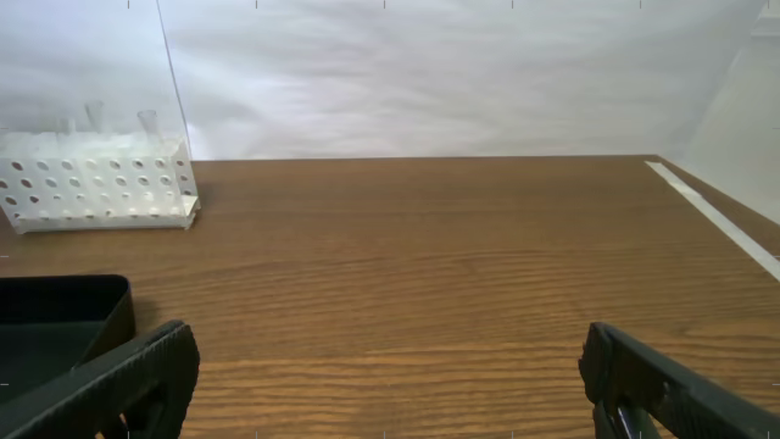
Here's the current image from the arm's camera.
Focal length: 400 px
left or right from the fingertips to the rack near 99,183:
Left
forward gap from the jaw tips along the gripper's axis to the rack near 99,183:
270 mm
